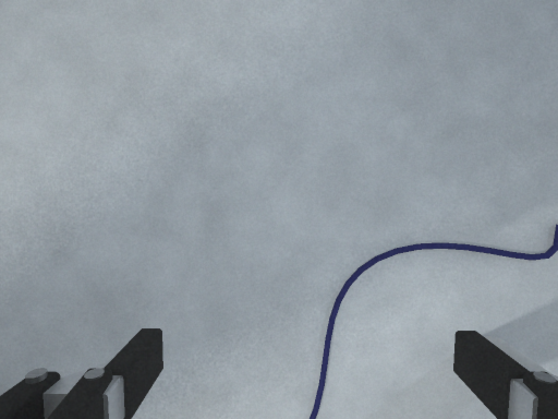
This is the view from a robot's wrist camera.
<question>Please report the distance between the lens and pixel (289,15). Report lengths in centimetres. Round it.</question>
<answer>18 cm.</answer>
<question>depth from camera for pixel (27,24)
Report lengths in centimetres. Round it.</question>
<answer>18 cm.</answer>
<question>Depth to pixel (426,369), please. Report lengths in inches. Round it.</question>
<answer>8 in.</answer>
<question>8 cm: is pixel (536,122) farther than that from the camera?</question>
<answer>Yes.</answer>
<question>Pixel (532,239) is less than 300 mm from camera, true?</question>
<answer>Yes.</answer>
